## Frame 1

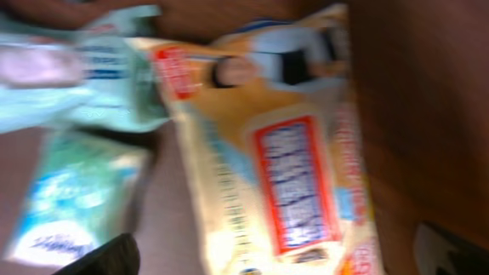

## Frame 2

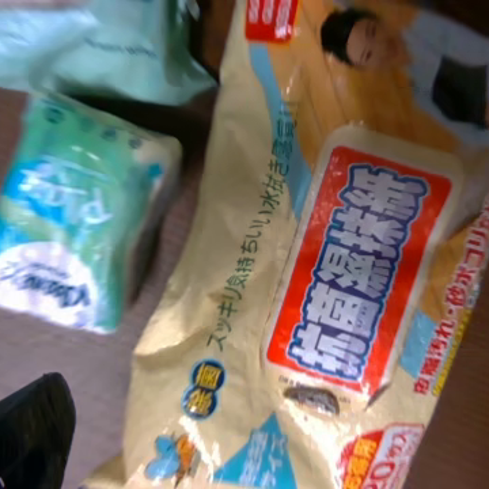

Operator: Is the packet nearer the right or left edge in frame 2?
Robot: Left
